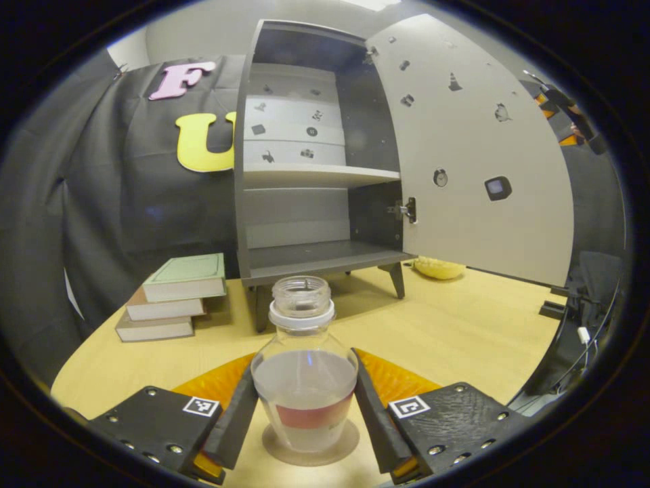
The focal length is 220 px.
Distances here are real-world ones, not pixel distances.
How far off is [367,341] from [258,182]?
0.454 meters

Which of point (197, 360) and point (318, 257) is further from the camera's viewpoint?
point (318, 257)

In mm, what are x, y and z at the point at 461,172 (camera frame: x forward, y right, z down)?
(324, 257, -150)

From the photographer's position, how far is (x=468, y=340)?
0.315 m

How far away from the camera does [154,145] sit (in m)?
0.566

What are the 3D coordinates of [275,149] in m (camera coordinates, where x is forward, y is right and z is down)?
(0.617, -0.153, -0.344)

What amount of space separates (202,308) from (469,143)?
63.5cm

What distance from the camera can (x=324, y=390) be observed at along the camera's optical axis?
8.4cm

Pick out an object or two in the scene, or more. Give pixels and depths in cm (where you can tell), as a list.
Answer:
- coaster (341, 447)
- bottle (304, 379): 8.5 cm

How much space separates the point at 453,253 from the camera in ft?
1.204

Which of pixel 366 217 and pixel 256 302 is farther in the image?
pixel 366 217

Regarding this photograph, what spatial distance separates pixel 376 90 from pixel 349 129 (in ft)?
0.682

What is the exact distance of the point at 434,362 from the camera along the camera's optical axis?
10.85 inches

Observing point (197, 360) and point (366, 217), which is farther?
point (366, 217)

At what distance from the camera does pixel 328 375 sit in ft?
0.292

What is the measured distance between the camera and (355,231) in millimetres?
703

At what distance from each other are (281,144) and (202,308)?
58.5 centimetres

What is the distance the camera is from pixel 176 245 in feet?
2.180
